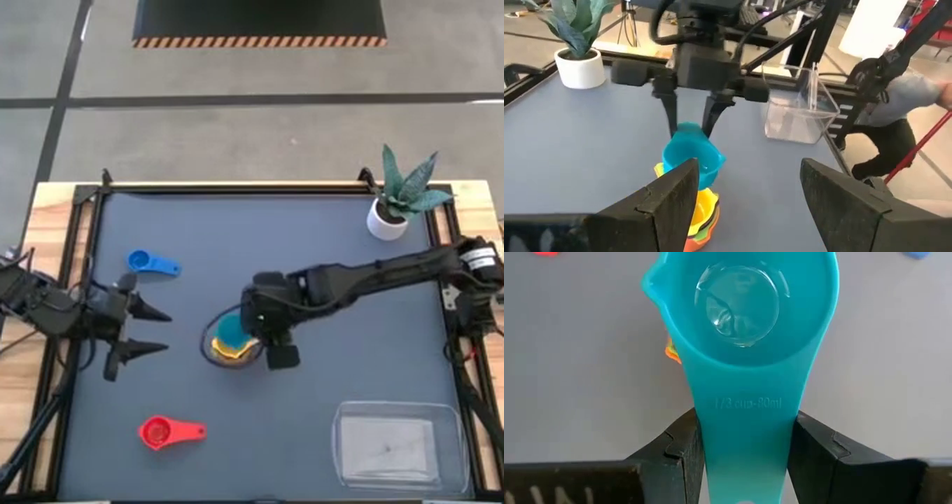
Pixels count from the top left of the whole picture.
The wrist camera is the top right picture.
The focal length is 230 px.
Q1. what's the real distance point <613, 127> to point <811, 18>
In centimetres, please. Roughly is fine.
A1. 57 cm.

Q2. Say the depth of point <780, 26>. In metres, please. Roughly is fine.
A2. 1.13 m.

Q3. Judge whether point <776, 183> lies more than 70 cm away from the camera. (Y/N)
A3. N.

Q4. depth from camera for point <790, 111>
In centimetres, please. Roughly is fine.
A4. 47 cm.

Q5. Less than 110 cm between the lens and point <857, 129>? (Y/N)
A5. Y.

